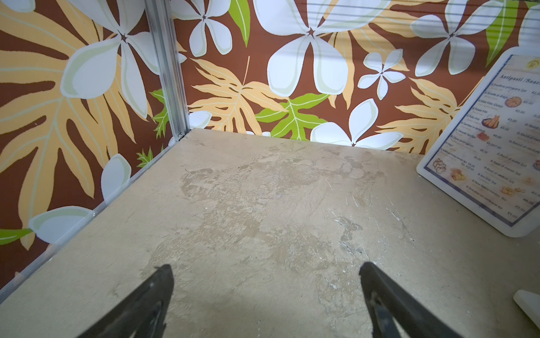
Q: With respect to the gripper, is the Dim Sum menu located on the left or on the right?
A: right
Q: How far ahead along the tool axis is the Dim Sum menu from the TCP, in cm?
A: 20.9 centimetres
